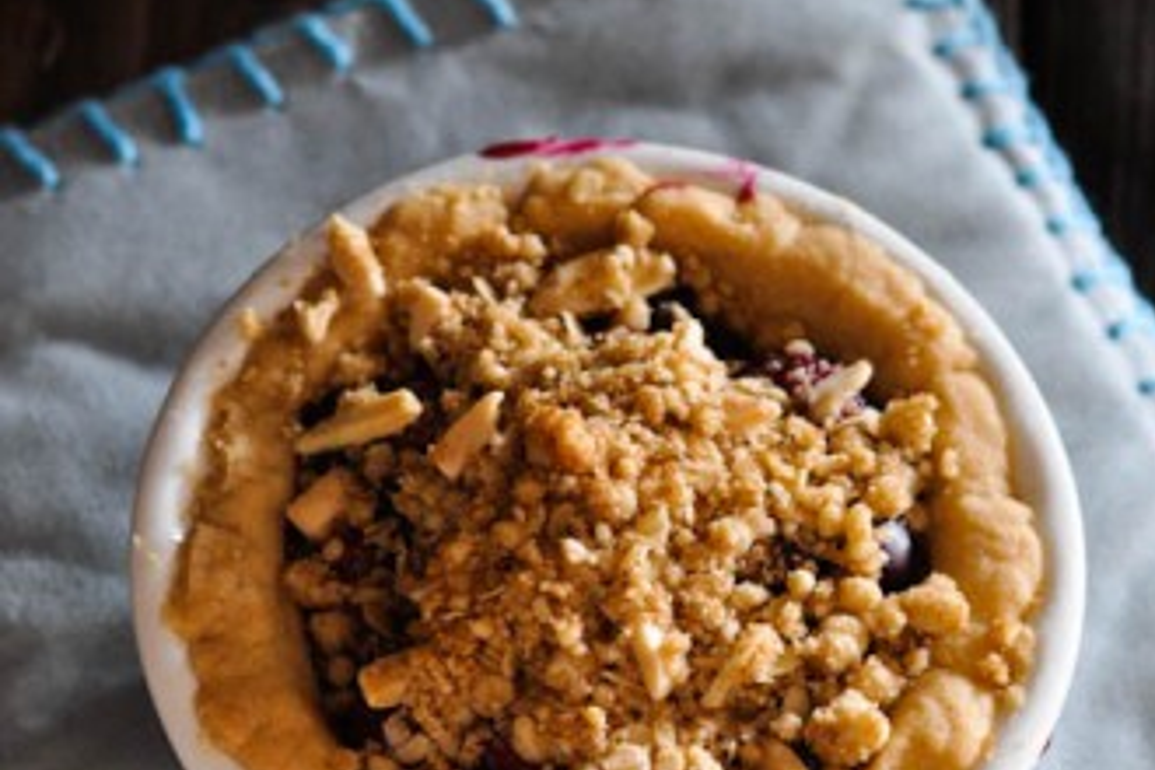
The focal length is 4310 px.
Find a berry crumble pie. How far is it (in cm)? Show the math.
Position in the image: (610, 554)
Edges: (190, 540), (1037, 568)
Size in pixels = √((1037 − 190)² + (568 − 540)²) = 847 px
Physical size ≈ 10.7 cm
Distance from the camera = focal length × physical size / size in pixels = 4310 × 10.7 / 847 = 54.4 cm
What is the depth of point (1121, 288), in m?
0.620
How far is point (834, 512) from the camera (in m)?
0.544
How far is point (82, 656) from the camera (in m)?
0.582
